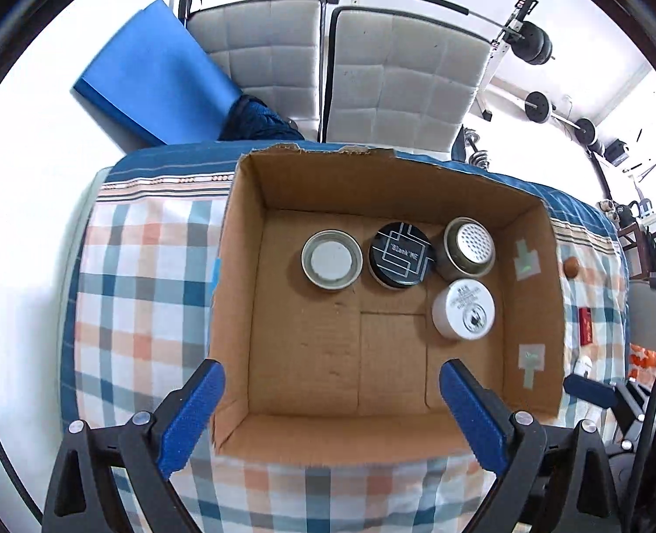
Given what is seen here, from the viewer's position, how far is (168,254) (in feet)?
0.939

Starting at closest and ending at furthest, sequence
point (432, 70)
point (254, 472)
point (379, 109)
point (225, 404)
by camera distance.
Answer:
1. point (225, 404)
2. point (254, 472)
3. point (432, 70)
4. point (379, 109)

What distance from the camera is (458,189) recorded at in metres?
0.246

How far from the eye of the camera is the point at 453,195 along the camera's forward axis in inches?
10.06

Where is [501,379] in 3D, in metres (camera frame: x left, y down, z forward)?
(-0.225, 0.143, 0.268)

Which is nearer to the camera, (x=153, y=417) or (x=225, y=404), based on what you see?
(x=153, y=417)

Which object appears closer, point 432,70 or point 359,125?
point 432,70

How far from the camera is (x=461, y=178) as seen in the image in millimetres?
228

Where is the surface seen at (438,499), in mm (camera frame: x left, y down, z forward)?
(-141, 293, 219)

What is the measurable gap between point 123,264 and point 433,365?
0.410 meters

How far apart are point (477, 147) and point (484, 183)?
4.408 feet

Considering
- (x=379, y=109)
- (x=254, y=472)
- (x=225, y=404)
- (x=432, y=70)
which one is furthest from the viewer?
(x=379, y=109)

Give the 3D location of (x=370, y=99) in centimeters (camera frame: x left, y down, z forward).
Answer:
(-10.6, -43.0, 57.9)

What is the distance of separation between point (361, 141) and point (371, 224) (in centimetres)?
51.8

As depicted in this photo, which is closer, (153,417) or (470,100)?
(153,417)

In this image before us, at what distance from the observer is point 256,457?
14.7 cm

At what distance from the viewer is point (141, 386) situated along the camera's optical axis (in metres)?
0.240

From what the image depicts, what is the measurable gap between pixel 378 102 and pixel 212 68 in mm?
448

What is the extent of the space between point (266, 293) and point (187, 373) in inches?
5.24

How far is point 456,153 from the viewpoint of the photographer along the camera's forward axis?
1.128m

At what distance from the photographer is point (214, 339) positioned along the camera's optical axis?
0.170 m

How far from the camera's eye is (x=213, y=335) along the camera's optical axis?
16.8 centimetres

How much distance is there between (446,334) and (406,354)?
1.98 inches
